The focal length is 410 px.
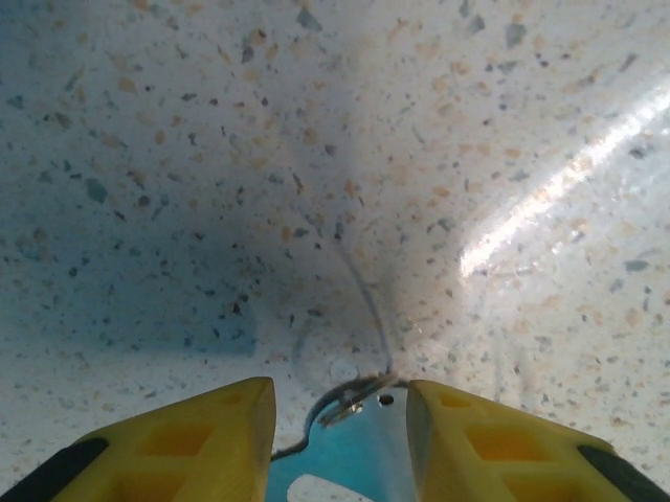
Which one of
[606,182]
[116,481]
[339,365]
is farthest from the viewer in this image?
[339,365]

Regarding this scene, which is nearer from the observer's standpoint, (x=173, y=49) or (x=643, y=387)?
(x=173, y=49)

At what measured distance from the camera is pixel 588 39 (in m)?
0.070

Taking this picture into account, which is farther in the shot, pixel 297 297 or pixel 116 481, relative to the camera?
pixel 297 297

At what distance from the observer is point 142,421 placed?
70 millimetres

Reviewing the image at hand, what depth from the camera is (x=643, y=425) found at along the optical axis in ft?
0.374

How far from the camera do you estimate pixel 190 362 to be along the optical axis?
0.106 metres

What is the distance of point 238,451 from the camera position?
2.73 inches

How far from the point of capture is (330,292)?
0.095 metres

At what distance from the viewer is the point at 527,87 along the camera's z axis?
74 mm

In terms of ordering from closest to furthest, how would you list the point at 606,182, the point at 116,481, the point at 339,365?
the point at 116,481
the point at 606,182
the point at 339,365

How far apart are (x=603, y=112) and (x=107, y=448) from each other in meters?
0.104

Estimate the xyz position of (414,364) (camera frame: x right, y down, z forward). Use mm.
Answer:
(20, 29, 105)

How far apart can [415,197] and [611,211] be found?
0.042 m

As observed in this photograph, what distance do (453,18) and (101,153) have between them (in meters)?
0.071

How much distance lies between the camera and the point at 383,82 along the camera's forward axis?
0.242 feet

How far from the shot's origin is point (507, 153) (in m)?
0.079

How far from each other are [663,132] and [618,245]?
24 millimetres

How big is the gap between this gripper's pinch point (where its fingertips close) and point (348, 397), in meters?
0.019

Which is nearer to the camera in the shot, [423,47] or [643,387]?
[423,47]

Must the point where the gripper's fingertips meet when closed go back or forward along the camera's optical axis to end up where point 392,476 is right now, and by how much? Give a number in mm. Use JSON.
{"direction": "forward", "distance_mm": 33}

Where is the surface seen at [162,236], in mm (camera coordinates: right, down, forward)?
(-38, -3, 89)

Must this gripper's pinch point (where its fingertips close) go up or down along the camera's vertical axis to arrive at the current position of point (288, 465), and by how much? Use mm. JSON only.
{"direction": "down", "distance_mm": 31}

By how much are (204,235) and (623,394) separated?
116 millimetres

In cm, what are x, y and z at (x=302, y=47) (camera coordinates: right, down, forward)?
(-0.6, -3.6, 7.1)

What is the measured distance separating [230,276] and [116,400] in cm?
5.5

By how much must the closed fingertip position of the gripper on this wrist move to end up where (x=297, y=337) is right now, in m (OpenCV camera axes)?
(-0.010, -0.013, 0.008)
